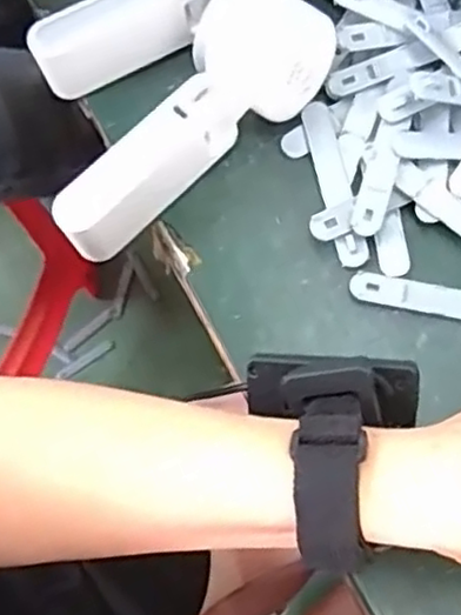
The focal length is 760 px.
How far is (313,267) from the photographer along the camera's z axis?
38.0 centimetres

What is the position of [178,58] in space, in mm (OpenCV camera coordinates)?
(-29, -139, 434)

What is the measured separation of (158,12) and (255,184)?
102mm

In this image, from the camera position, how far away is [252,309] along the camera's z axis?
37.3cm

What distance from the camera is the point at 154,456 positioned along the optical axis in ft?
0.90

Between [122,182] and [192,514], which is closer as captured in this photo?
[192,514]

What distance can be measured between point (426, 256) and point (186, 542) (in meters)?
0.18

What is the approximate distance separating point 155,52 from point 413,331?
20.7 cm

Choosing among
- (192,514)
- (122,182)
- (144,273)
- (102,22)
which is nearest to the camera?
(192,514)

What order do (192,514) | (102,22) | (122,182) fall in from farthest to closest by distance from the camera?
1. (102,22)
2. (122,182)
3. (192,514)

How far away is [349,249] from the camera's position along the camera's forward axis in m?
0.38

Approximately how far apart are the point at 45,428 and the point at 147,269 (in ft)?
3.20

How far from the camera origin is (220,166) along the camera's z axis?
40.6 centimetres

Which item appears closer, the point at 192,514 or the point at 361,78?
the point at 192,514

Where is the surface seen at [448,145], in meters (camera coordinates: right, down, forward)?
(0.112, -0.083, 0.384)

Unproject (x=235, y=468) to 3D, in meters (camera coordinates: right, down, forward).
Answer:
(0.002, 0.056, 0.267)

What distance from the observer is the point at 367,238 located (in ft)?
1.23

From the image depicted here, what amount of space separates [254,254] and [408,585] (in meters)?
0.17

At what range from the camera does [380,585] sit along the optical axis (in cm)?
32.2

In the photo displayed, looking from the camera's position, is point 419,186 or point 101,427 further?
point 419,186

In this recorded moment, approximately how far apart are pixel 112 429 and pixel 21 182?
479mm

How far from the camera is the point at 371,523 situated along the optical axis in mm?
244

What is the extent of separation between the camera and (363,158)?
1.280 feet
